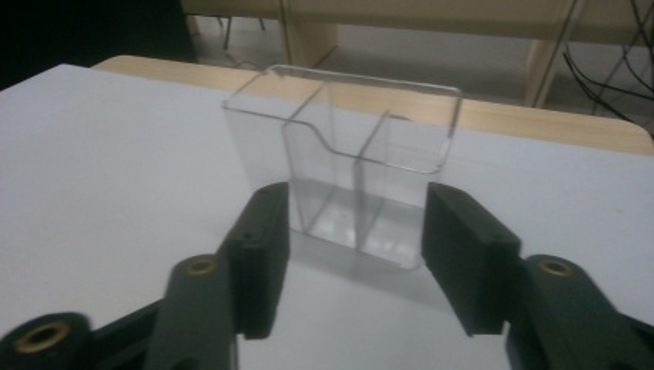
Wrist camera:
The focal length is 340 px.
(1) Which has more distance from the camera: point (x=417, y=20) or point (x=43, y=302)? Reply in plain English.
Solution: I think point (x=417, y=20).
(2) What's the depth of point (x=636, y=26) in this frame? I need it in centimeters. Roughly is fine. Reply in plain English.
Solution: The camera is 115 cm from point (x=636, y=26).
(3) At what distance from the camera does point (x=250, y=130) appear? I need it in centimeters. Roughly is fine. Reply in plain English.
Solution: Estimated at 21 cm.
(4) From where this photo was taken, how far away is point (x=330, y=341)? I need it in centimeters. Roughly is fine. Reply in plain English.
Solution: I'd say 19 cm.
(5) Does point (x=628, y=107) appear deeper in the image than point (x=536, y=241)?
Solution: Yes.
